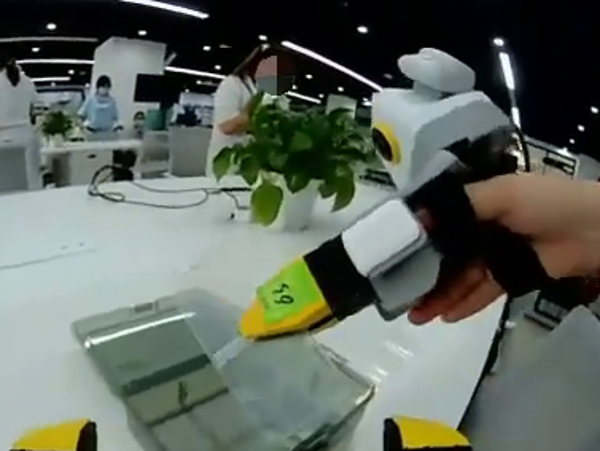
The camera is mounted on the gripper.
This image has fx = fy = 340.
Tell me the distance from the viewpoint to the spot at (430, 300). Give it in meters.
about 0.170 meters
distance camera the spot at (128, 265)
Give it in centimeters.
about 46.0 centimeters
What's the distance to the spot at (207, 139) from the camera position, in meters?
about 2.368 meters
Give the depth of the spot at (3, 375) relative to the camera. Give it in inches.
about 7.5 inches
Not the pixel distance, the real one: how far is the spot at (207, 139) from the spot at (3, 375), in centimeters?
about 234.6 centimeters
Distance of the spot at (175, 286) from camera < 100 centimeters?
yes
